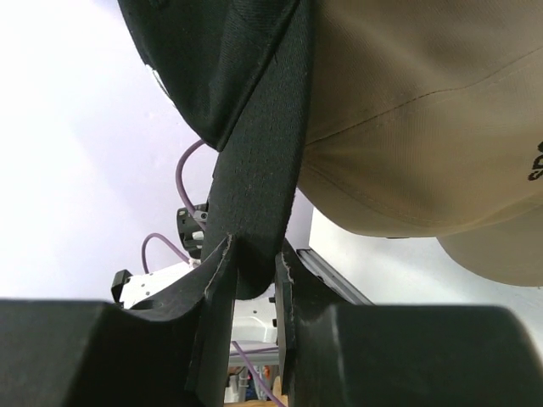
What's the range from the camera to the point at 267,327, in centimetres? 55.2
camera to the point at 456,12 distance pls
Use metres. 0.144
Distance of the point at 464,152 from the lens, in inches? 6.3
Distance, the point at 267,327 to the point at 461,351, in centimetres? 55.4
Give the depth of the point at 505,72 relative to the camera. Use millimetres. 143
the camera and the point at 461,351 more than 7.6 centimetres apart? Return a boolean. false
